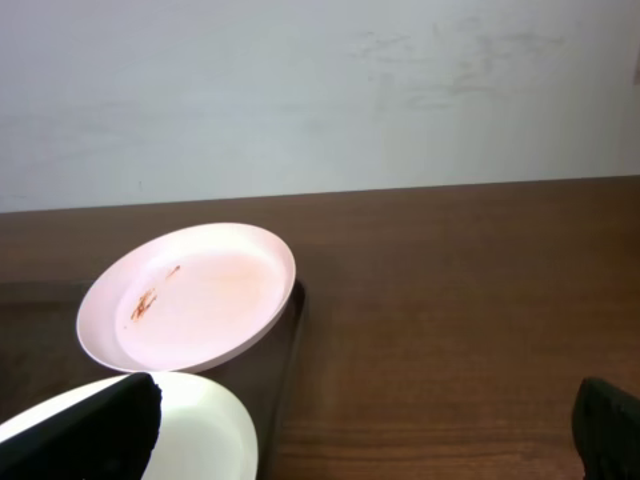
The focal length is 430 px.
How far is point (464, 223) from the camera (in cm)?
52.0
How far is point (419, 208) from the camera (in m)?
0.56
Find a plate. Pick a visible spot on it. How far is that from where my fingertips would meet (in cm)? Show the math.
Where the fingertips would meet: at (363, 397), depth: about 9.5 cm
Plate: at (186, 302), depth: about 39.9 cm
Forward = object depth - fingertip depth = 39.9 - 9.5 = 30.4 cm
Right of the fingertips: about -16.5 cm
Down from the fingertips: about 2.4 cm
Total distance = sqrt(forward^2 + right^2 + down^2) = sqrt(30.4^2 + (-16.5)^2 + 2.4^2) = 34.7 cm
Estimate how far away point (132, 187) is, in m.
0.63
